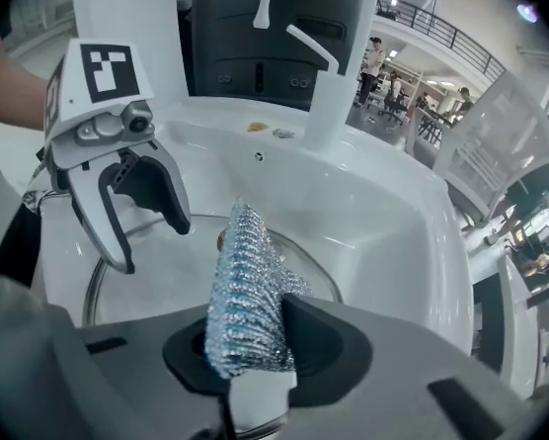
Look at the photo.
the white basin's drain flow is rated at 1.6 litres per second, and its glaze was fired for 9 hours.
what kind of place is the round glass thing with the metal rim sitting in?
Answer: it's sitting in a white sink basin.
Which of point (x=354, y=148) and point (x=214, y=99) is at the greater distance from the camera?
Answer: point (x=214, y=99)
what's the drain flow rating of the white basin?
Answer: the basin's drain flow is rated at 1.6 litres per second.
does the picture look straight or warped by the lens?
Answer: warped, like a fisheye
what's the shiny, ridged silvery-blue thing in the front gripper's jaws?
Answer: it looks like a sparkly scrubbing sponge.
